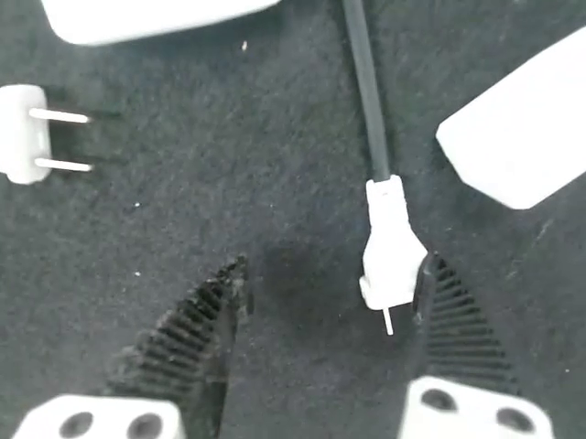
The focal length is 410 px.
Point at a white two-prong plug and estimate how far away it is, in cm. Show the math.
Position in the image: (27, 162)
Edge pixels: (46, 97), (46, 176)
Span in the image = 176 - 97 = 79 px
True span ≈ 2.1 cm
Distance = focal length * true span / span in the image = 410 * 2.1 / 79 = 10.9 cm
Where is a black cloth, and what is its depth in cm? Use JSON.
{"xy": [236, 146], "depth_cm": 11.9}
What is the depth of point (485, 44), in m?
0.112
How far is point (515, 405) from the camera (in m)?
0.072
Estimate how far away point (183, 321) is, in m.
0.099
